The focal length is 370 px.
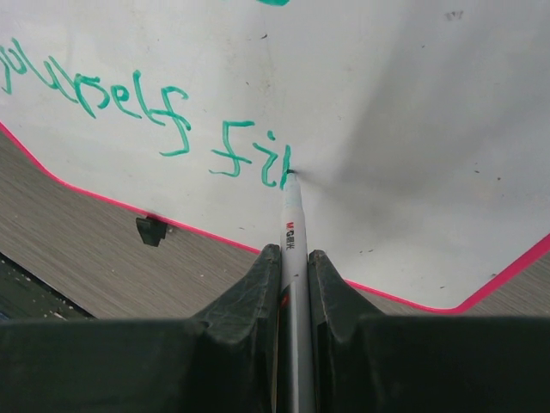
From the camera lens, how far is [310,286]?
110 mm

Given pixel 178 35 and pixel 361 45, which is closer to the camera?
pixel 361 45

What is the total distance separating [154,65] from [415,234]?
148mm

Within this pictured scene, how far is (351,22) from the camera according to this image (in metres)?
0.110

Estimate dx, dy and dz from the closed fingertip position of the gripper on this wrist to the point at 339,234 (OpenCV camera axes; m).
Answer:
(0.031, -0.003, 0.072)

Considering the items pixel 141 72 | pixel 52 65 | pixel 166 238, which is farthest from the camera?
pixel 166 238

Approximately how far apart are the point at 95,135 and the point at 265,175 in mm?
113

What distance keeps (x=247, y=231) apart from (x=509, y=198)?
0.171m

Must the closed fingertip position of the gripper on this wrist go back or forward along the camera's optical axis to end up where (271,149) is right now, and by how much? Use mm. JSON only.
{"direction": "forward", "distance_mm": 28}

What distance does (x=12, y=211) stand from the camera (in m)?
0.390

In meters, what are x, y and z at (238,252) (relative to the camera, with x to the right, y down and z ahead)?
(-0.031, 0.041, 0.332)

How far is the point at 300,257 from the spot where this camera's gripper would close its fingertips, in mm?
23

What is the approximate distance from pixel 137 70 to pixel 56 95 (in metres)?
0.074

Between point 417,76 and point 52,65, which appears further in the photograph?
point 52,65

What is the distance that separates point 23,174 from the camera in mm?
378

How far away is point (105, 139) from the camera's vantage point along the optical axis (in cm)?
23.5

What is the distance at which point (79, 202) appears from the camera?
1.202 feet

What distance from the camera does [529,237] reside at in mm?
157

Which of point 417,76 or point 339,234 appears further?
point 339,234

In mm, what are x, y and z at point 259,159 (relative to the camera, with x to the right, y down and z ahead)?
(-7, -23, 188)

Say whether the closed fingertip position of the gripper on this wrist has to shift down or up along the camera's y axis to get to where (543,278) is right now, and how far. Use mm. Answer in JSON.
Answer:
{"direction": "down", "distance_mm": 35}

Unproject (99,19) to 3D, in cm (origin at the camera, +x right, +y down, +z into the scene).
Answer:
(-6.8, -7.3, 15.1)

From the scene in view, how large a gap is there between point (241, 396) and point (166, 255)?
0.307 metres

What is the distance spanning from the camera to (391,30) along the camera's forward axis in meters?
0.107

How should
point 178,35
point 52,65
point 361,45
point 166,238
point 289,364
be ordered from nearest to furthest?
point 289,364, point 361,45, point 178,35, point 52,65, point 166,238

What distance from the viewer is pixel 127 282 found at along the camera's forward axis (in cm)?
36.9

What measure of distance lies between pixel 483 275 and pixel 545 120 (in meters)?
0.114
